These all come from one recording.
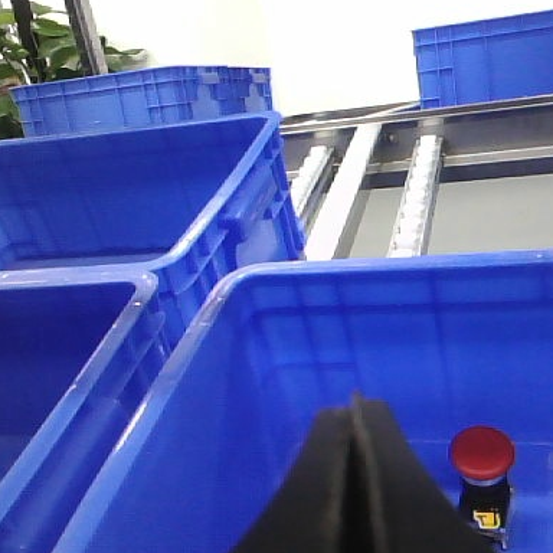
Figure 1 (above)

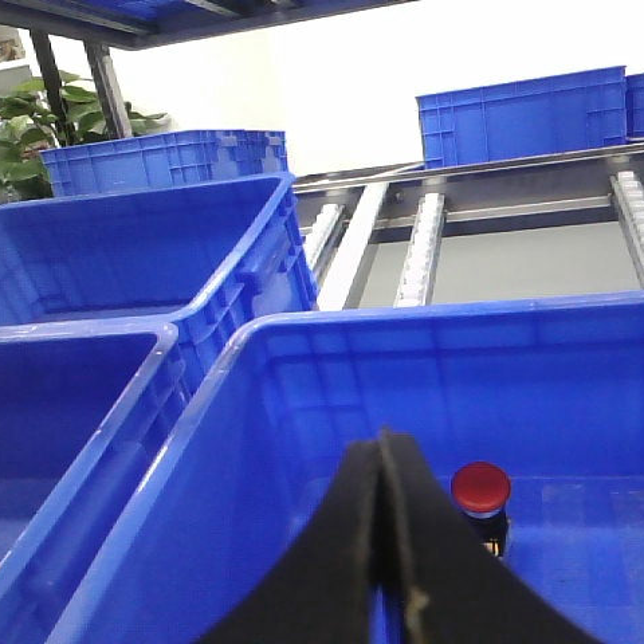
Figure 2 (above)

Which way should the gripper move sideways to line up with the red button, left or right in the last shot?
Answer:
Right
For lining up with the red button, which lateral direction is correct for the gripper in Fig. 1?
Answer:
Right
